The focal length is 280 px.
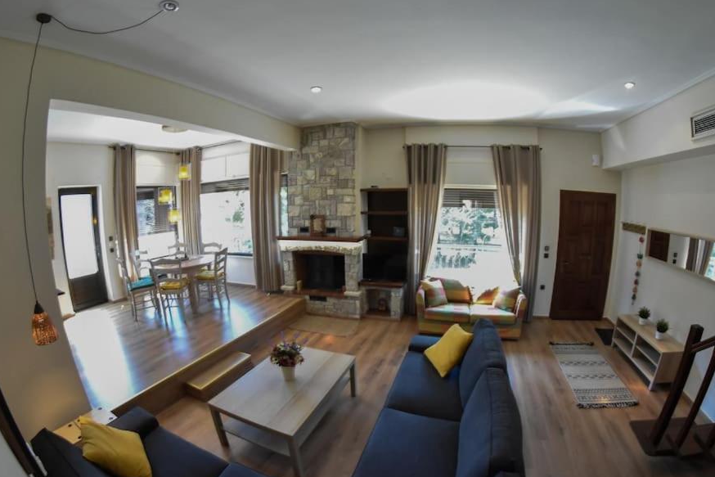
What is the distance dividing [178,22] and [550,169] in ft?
15.0

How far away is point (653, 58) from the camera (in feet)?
6.52

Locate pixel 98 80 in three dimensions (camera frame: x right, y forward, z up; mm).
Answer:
(-1842, 2187, 1121)

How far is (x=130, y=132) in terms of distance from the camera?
424cm

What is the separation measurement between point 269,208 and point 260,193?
299mm

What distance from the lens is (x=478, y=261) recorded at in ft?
14.3

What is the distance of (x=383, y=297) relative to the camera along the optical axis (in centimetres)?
450

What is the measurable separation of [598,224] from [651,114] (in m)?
1.67

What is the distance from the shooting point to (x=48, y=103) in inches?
76.6

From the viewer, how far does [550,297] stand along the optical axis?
4158 millimetres

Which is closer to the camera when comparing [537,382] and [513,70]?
[513,70]

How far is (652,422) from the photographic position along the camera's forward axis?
1.97 meters

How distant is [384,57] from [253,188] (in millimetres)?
3570

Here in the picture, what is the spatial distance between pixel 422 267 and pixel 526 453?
8.77 ft

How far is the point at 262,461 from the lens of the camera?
2.03 meters

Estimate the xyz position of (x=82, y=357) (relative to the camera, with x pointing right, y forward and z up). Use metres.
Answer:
(-2.82, 3.02, -1.25)

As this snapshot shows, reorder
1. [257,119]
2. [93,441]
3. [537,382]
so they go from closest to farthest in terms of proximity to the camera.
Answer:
[93,441] < [537,382] < [257,119]

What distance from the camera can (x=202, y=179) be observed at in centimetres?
573

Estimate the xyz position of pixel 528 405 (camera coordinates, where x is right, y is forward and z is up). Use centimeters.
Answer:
(162, 243, -158)

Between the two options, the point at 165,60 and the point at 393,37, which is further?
the point at 165,60

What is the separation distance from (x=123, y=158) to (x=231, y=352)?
397 centimetres

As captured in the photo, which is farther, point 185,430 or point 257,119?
point 257,119

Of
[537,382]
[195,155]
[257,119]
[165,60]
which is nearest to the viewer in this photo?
[165,60]
